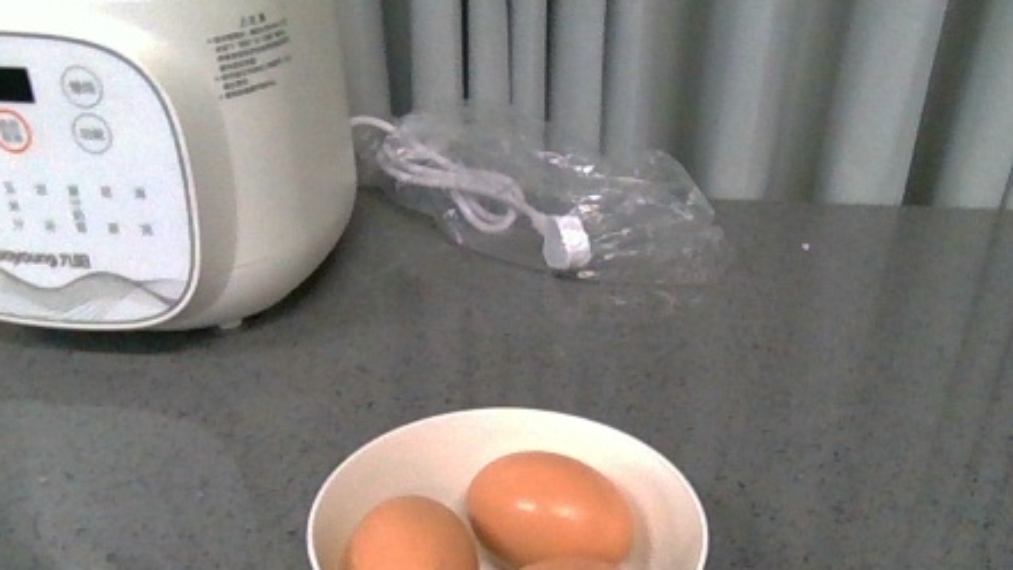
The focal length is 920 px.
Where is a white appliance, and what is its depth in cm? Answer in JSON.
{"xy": [104, 102], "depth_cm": 37.4}
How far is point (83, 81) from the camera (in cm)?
37.1
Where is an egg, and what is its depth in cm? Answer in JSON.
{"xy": [534, 504], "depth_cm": 29.2}
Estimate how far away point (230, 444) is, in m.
0.390
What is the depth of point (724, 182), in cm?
67.1
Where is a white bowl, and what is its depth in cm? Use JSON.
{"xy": [432, 458], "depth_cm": 31.5}
